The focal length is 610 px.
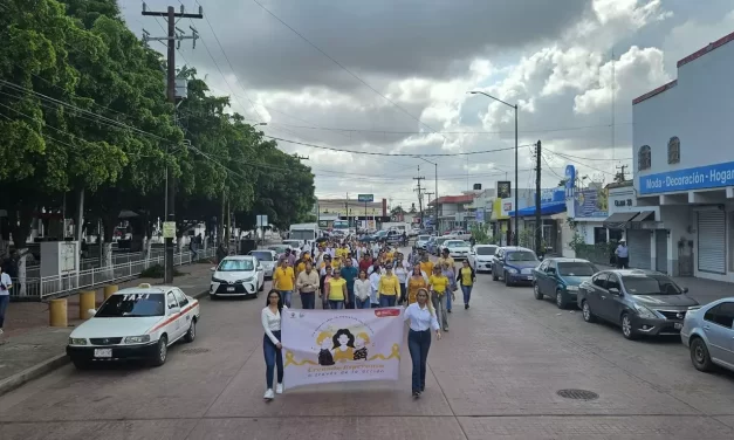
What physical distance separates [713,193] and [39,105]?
865 inches

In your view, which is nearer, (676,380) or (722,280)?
(676,380)

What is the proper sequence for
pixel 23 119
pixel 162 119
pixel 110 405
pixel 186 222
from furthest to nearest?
pixel 186 222 > pixel 162 119 > pixel 23 119 > pixel 110 405

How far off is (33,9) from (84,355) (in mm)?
7933

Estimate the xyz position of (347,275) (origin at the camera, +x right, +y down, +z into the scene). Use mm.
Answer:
(-521, 1457, 16047)

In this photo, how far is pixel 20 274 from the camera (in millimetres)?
20328

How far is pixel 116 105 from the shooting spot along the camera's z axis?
20.8m

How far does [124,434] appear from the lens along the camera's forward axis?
23.2 feet

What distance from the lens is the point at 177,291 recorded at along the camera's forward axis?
42.0 feet

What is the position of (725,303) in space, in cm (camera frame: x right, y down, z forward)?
(580, 135, 991)

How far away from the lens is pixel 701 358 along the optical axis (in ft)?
33.6

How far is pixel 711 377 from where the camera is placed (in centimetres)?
987

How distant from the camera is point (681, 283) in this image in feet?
78.9

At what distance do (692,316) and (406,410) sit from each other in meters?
5.90

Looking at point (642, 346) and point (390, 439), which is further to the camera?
point (642, 346)

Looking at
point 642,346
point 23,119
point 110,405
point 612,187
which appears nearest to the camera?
point 110,405

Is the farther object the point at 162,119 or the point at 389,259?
the point at 162,119

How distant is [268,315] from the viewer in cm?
854

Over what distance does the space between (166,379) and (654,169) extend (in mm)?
23016

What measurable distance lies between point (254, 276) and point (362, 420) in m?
15.1

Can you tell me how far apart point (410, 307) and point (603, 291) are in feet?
27.1

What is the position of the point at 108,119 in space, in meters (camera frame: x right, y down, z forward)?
(-8.09, -3.13, 19.16)

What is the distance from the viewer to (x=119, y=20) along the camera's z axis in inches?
930
